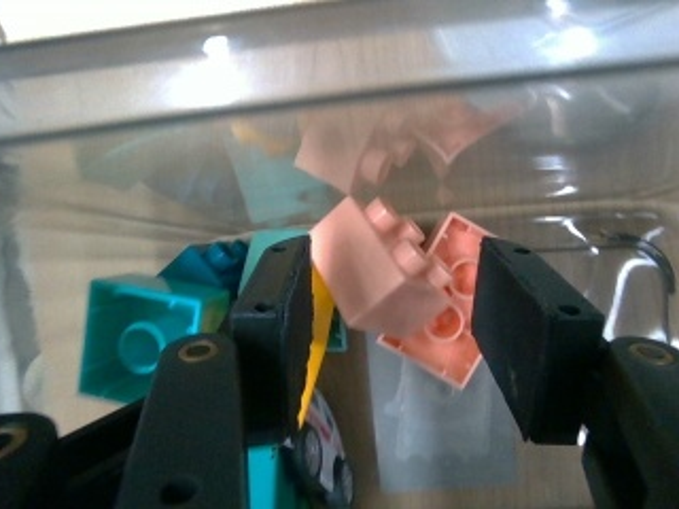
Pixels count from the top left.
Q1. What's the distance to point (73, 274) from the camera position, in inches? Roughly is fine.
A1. 7in

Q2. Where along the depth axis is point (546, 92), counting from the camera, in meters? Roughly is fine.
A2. 0.17m

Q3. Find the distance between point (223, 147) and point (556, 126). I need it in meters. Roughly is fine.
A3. 0.12m

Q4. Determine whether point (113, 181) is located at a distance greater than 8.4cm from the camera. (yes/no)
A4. yes

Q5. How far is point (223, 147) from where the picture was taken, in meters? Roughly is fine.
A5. 0.18m

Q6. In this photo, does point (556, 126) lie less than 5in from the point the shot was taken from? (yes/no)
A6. no

